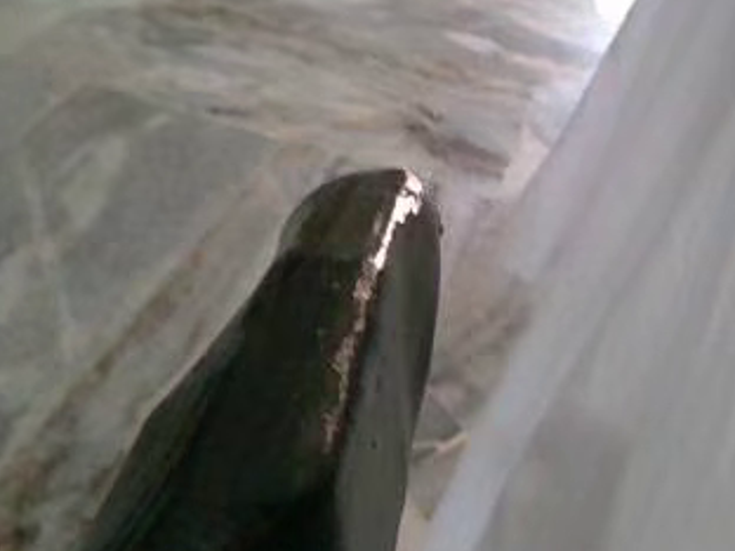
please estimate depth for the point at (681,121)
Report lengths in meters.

0.411 meters

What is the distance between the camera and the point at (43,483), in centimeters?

93.9 centimeters

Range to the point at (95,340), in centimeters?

105.4 centimeters

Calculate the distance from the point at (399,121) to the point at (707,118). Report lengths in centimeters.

99.7 centimeters

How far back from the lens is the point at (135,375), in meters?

1.026 meters

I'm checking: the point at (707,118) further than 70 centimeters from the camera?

no

